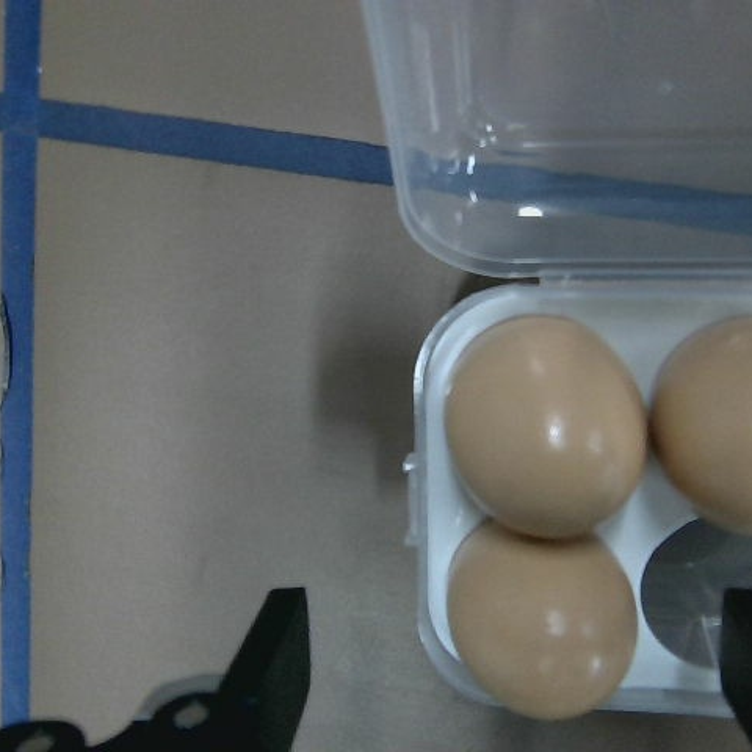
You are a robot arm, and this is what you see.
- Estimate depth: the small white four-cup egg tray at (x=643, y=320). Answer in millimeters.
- About 165 mm from the camera.
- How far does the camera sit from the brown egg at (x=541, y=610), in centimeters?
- Close to 14.9 cm.
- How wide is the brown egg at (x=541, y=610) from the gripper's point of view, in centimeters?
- Approximately 4.0 cm.
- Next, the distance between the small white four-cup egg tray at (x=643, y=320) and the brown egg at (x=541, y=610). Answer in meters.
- Just about 0.068 m.
